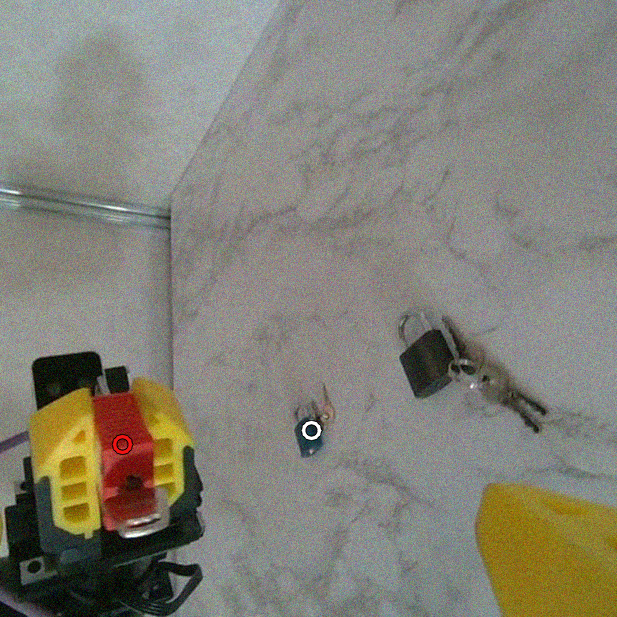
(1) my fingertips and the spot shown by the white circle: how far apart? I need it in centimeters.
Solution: 31.4 cm
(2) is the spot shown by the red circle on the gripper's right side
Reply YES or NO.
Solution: NO
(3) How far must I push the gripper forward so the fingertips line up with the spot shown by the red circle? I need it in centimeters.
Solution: 8.6 cm
